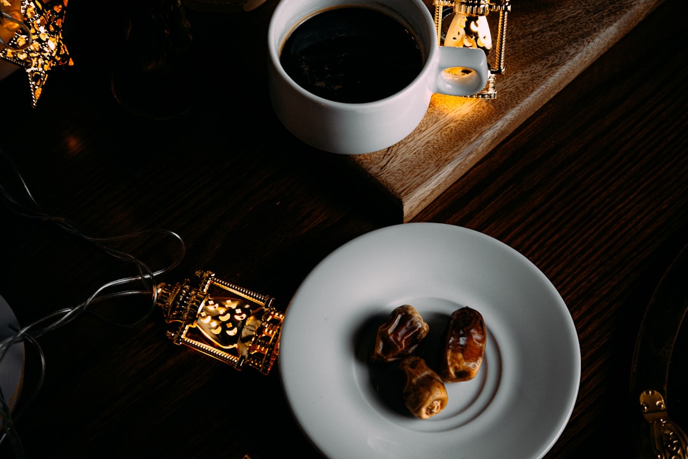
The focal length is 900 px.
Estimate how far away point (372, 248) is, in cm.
43.1
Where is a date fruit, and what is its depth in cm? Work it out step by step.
Location: (462, 345)
Edges: (455, 382), (471, 308)
Size in pixels = √((471 − 455)² + (382 − 308)²) = 76 px
True size ≈ 3.4 cm
Depth = focal length × true size / size in pixels = 900 × 3.4 / 76 = 40.3 cm
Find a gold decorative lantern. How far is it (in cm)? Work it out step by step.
Location: (223, 320)
Edges: (158, 292), (278, 345)
Size in pixels = √((278 − 158)² + (345 − 292)²) = 131 px
True size ≈ 6.4 cm
Depth = focal length × true size / size in pixels = 900 × 6.4 / 131 = 44.0 cm
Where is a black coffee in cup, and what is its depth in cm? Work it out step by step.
Location: (351, 54)
Edges: (281, 53), (423, 58)
Size in pixels = √((423 − 281)² + (58 − 53)²) = 142 px
True size ≈ 7.1 cm
Depth = focal length × true size / size in pixels = 900 × 7.1 / 142 = 45.0 cm
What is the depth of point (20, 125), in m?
0.501
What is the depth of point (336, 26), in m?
0.462
